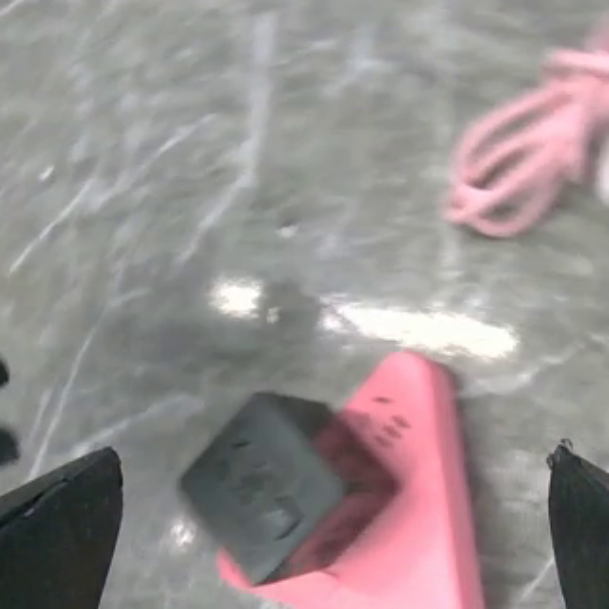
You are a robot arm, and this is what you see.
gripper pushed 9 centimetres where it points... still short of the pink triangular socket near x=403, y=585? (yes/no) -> no
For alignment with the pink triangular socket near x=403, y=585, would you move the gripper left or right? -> right
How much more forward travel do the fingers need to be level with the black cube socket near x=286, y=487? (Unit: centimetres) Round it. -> 7 centimetres
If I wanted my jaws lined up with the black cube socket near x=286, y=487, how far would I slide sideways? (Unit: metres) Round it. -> left 0.02 metres
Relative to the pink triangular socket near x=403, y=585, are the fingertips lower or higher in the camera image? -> higher
